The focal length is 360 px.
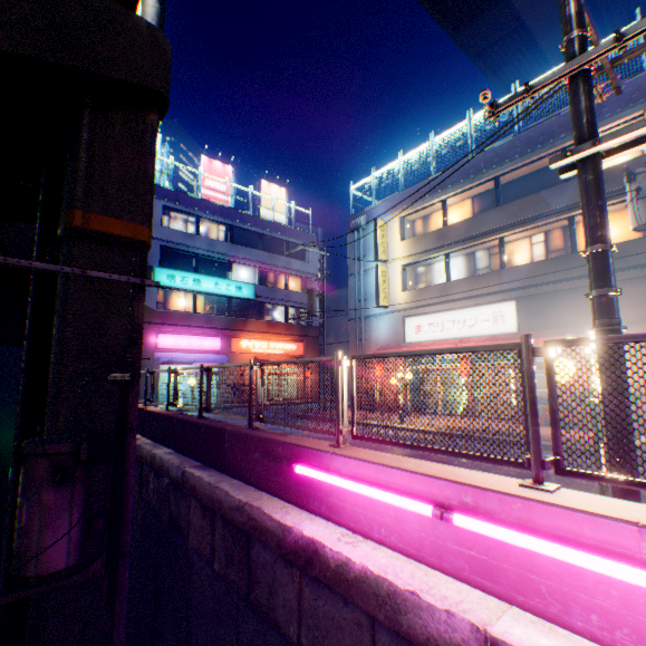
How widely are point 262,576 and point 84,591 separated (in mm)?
3846

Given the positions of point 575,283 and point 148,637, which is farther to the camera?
point 575,283

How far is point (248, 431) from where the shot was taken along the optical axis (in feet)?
20.8

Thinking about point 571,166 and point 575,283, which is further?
point 575,283

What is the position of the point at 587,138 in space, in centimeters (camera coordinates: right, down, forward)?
(262, -182, 354)

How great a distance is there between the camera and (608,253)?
3.35m

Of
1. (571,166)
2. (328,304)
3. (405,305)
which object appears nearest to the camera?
(571,166)

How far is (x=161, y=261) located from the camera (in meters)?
26.1

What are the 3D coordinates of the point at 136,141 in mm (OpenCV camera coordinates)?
(-3901, -3815, 7613)

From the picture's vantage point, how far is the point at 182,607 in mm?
6880

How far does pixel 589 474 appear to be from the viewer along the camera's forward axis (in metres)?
2.85

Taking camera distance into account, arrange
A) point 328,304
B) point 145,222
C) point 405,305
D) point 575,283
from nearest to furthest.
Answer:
point 145,222, point 575,283, point 405,305, point 328,304

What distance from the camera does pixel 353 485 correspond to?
3.87 metres

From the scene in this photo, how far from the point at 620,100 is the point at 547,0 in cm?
1394

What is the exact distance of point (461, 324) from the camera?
58.2 feet

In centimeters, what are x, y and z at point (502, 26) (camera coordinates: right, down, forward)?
(1227, -2024, 2461)

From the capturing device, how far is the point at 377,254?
68.9 ft

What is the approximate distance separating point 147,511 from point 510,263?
56.8 ft

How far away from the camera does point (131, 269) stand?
7339 mm

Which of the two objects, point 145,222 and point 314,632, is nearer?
point 314,632

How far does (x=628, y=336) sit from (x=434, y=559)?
2549 mm

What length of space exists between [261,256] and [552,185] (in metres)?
21.5

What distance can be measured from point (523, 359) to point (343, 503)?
2655 millimetres
